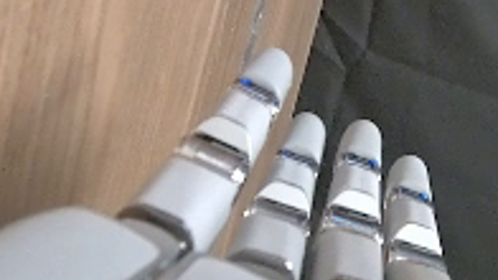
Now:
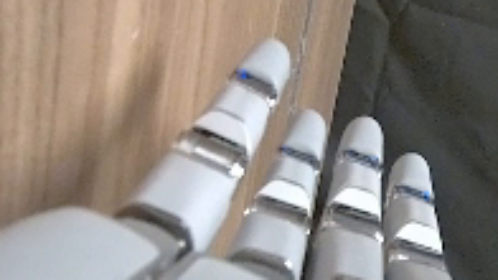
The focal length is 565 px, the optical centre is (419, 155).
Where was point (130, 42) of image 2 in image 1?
out of view
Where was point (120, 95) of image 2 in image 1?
out of view
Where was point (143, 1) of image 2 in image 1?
out of view
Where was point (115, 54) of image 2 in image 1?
out of view
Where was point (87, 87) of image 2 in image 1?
out of view
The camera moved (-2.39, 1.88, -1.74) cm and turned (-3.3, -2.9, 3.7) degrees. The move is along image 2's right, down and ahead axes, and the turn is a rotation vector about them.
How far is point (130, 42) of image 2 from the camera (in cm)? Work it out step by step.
In image 1: out of view, so can't triangulate
Estimated depth ≈ 17.3 cm
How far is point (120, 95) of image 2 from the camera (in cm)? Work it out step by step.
In image 1: out of view, so can't triangulate
Estimated depth ≈ 17.3 cm
